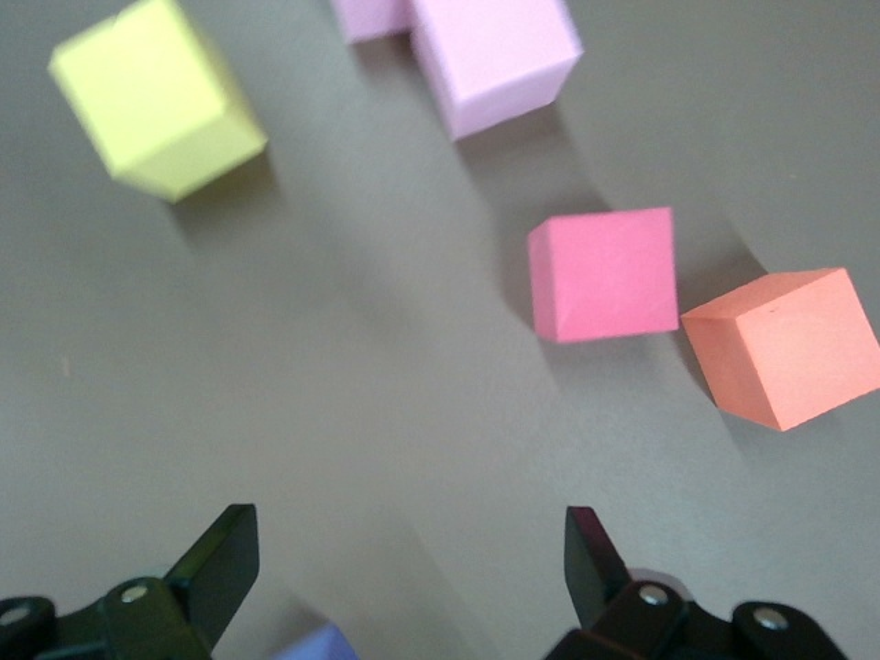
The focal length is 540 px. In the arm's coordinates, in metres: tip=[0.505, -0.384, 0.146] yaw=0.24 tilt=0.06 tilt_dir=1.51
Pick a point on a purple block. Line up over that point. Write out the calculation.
Purple block: pixel (497, 58)
Where the gripper would land: (423, 431)
Error right in the picture ≈ 0.040 m
Error up in the picture ≈ 0.189 m
Picture right, in the arm's axes = (cos(yaw), sin(yaw)) = (cos(0.24), sin(0.24)) = (0.971, 0.238)
Picture up, in the arm's axes = (-sin(yaw), cos(yaw)) = (-0.238, 0.971)
Move = error right × picture right + error up × picture up = 0.040 × (0.971, 0.238) + 0.189 × (-0.238, 0.971) = (-0.006, 0.193) m
Target = tip + move = (0.505, -0.384) + (-0.006, 0.193) = (0.499, -0.191) m
Distance to move = √((-0.006)² + 0.193²) = 0.193 m
Lined up before the move (within 0.02 m)? 0.193 ≥ 0.02, so no
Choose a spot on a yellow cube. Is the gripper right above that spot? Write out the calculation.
Yellow cube: pixel (157, 102)
Where the gripper would land: (423, 431)
Error right in the picture ≈ -0.120 m
Error up in the picture ≈ 0.171 m
Picture right, in the arm's axes = (cos(yaw), sin(yaw)) = (cos(0.24), sin(0.24)) = (0.971, 0.238)
Picture up, in the arm's axes = (-sin(yaw), cos(yaw)) = (-0.238, 0.971)
Move = error right × picture right + error up × picture up = -0.120 × (0.971, 0.238) + 0.171 × (-0.238, 0.971) = (-0.157, 0.137) m
Target = tip + move = (0.505, -0.384) + (-0.157, 0.137) = (0.348, -0.247) m
Distance to move = √((-0.157)² + 0.137²) = 0.208 m
Lined up (within 0.02 m)? 0.208 ≥ 0.02, so no
